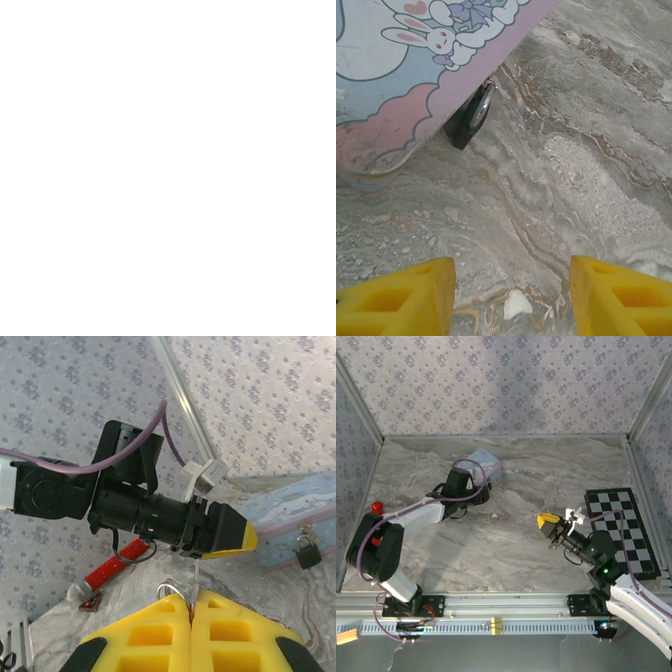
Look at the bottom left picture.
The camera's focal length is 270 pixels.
camera distance: the red tube located at (111, 570) less than the tin located at (309, 511)? (yes/no)
no
Report the depth value at pixel (70, 492).
29.8 cm
Tell me the distance between the tin located at (309, 511) and the red tube located at (111, 570).
47.0 cm
